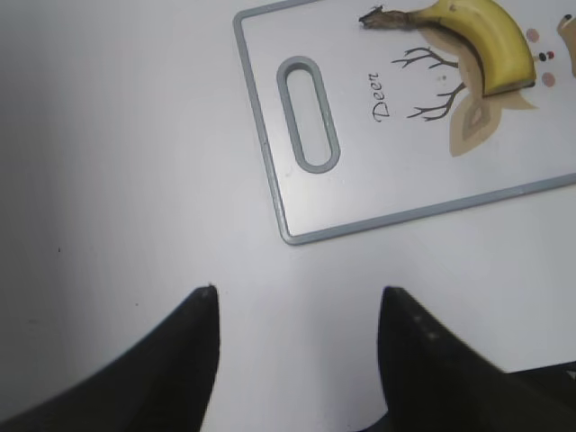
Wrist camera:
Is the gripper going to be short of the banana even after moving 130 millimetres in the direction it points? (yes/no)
yes

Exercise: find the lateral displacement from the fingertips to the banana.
right by 153 millimetres

